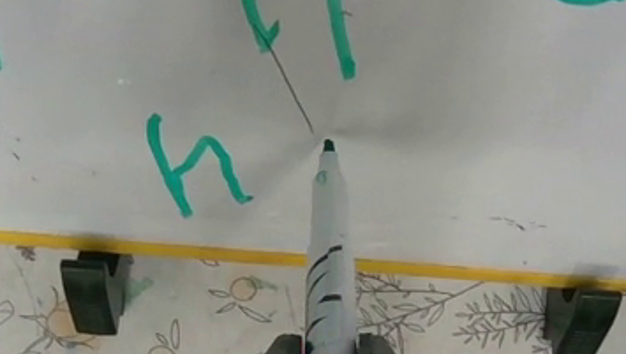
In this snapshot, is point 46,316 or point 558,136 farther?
point 46,316

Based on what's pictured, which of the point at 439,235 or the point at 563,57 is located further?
the point at 439,235

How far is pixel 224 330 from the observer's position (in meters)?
0.26

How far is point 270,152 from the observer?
0.657 ft

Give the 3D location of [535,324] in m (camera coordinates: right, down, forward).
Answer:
(0.076, 0.050, 0.254)

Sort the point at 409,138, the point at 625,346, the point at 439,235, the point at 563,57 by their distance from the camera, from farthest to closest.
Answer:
1. the point at 625,346
2. the point at 439,235
3. the point at 409,138
4. the point at 563,57

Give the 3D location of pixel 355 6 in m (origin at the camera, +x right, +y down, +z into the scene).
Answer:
(0.009, -0.036, 0.166)

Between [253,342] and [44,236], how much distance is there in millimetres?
75

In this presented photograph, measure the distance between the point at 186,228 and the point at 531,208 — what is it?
0.327 ft

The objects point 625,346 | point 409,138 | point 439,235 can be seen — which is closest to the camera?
point 409,138

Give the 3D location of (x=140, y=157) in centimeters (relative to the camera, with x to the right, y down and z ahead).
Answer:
(-4.6, -0.5, 20.5)

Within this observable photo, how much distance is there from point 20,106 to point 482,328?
159 mm

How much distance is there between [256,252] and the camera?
236 mm

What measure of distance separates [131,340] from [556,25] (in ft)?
0.56

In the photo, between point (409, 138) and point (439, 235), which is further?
point (439, 235)

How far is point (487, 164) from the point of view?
20.0 centimetres

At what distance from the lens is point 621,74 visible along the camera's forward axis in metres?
0.18

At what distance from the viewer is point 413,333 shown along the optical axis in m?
0.25

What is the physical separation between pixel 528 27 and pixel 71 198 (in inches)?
5.19

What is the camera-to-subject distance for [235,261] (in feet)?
0.79

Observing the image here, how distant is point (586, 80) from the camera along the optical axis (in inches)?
7.01

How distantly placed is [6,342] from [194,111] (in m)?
0.12

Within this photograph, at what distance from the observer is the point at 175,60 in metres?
0.18
